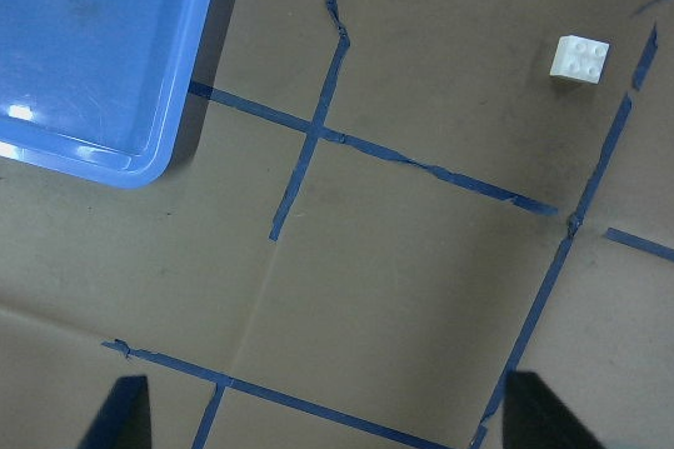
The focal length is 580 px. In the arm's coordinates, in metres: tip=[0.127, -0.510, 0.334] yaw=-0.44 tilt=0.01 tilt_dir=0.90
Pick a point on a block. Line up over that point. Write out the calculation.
Block: pixel (579, 60)
Going straight down, the gripper lands at: (294, 205)
Gap right in the image ≈ 0.225 m
Gap up in the image ≈ 0.114 m
Image right, in the arm's axes = (cos(yaw), sin(yaw)) = (cos(-0.44), sin(-0.44)) = (0.905, -0.426)
Image up, in the arm's axes = (-sin(yaw), cos(yaw)) = (0.426, 0.905)
Move = gap right × image right + gap up × image up = 0.225 × (0.905, -0.426) + 0.114 × (0.426, 0.905) = (0.252, 0.007) m
Target = tip + move = (0.127, -0.510) + (0.252, 0.007) = (0.379, -0.503) m
Distance to move = √(0.252² + 0.007²) = 0.252 m
Lined up before moving (within 0.02 m)? 0.252 ≥ 0.02, so no
